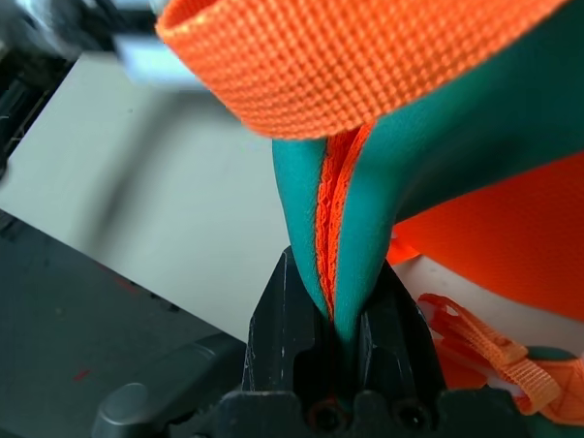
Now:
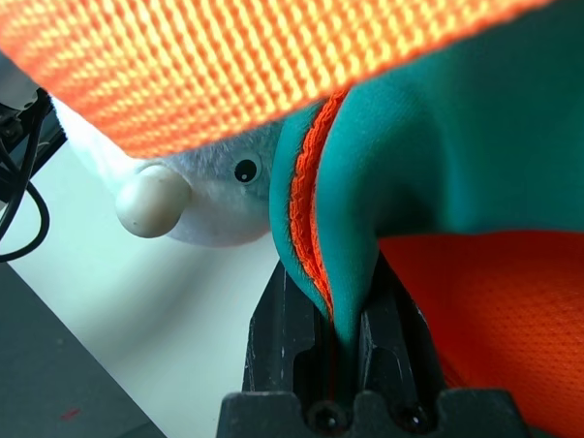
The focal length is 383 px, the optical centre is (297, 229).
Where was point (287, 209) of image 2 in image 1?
moved
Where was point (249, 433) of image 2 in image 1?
on the gripper
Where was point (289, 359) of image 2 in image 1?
on the gripper
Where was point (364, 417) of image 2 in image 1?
on the gripper
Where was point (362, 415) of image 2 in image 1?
on the gripper
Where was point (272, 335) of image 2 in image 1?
on the gripper
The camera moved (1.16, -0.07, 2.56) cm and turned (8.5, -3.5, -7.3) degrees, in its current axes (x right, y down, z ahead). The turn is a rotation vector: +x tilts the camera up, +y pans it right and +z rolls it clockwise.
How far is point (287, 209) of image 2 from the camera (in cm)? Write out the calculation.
In image 1: it moved, so can't triangulate
Estimated depth ≈ 8.5 cm
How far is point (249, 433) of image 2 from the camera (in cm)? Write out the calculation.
In image 1: it moves with the camera, so can't triangulate
Estimated depth ≈ 6.0 cm
